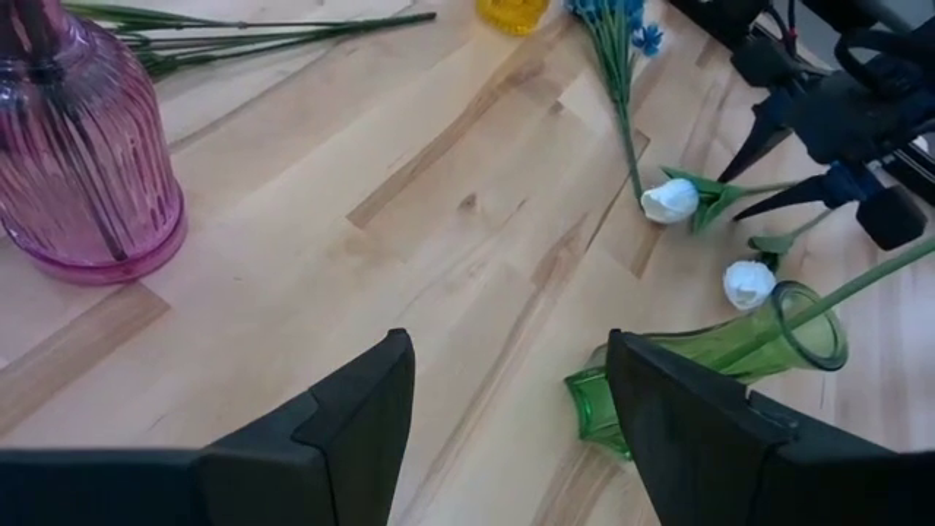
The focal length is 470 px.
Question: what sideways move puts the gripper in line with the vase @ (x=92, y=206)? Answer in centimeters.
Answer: left by 15.1 centimetres

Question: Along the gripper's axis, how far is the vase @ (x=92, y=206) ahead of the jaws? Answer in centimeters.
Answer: 7.3 centimetres

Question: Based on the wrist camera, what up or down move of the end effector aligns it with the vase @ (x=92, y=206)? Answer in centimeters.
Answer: up by 1.7 centimetres

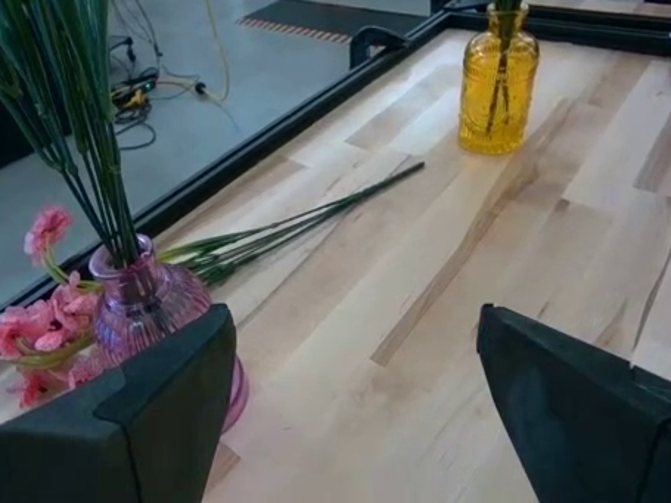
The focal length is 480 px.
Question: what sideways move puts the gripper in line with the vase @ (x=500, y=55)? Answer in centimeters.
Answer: right by 14.8 centimetres

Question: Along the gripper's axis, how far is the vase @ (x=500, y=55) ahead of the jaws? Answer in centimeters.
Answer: 34.7 centimetres

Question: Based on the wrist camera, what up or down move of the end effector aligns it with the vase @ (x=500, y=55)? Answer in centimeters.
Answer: up by 6.7 centimetres

